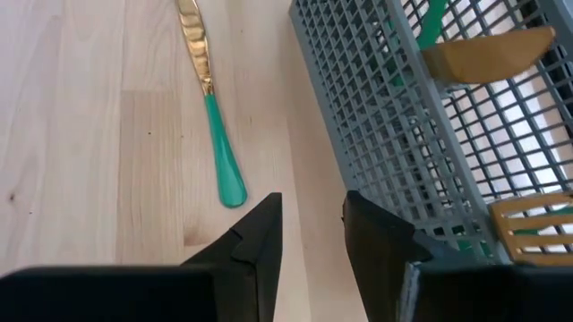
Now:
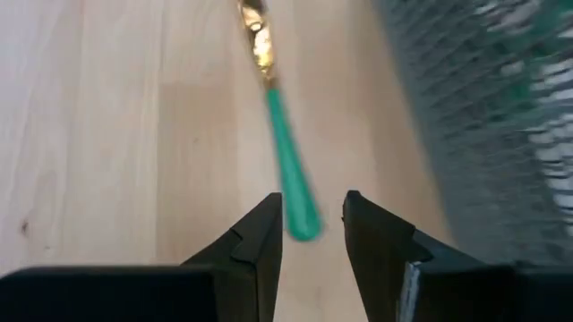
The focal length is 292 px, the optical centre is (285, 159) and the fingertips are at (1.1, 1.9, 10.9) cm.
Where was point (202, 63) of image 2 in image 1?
[156, 75]
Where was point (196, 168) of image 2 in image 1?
[149, 154]
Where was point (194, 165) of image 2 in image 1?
[148, 152]
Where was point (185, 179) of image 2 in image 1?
[140, 162]
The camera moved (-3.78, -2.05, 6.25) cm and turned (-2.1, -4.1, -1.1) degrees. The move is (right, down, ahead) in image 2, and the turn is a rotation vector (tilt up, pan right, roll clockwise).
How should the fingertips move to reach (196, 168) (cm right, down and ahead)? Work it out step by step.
In image 1: (149, 154)
Lens distortion: small
Corrected for the turn = (149, 154) rotated by (2.1, 4.1, 1.1) degrees = (174, 141)
Disparity in y = 141 − 168 = -27 px
Pixels from centre = 141 − 159 = -18 px
Depth = (focal length × move down − pixels from centre × move ahead) ÷ disparity = (292 × (-2.05) − (-18) × 6.25) ÷ (-27) = (-598.6 − (-112.5)) ÷ (-27) = -486.1 ÷ (-27) = 18.0 cm
Right of the camera = (x − centre x) × depth ÷ focal length = (196 − 285) × 18.0 ÷ 292 = -5.5 cm
Down from the camera = (y − centre y) × depth ÷ focal length = (168 − 159) × 18.0 ÷ 292 = 0.6 cm
From the fingertips = (right, down, depth) − fingertips = (-5.5, 0.6, 18.0) − (1.1, 1.9, 10.9) = (-6.6, -1.3, 7.1) cm
Would the fingertips close on that exact spot? no
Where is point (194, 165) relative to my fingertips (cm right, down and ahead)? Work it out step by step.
In image 1: (148, 152)
Lens distortion: small
Corrected for the turn = (148, 152) rotated by (2.1, 4.1, 1.1) degrees = (173, 139)
Disparity in y = 139 − 165 = -26 px
Pixels from centre = 139 − 159 = -20 px
Depth = (focal length × move down − pixels from centre × move ahead) ÷ disparity = (292 × (-2.05) − (-20) × 6.25) ÷ (-26) = (-598.6 − (-125)) ÷ (-26) = -473.6 ÷ (-26) = 18.2 cm
Right of the camera = (x − centre x) × depth ÷ focal length = (194 − 285) × 18.2 ÷ 292 = -5.7 cm
Down from the camera = (y − centre y) × depth ÷ focal length = (165 − 159) × 18.2 ÷ 292 = 0.4 cm
From the fingertips = (right, down, depth) − fingertips = (-5.7, 0.4, 18.2) − (1.1, 1.9, 10.9) = (-6.8, -1.5, 7.3) cm
Would the fingertips close on that exact spot? no
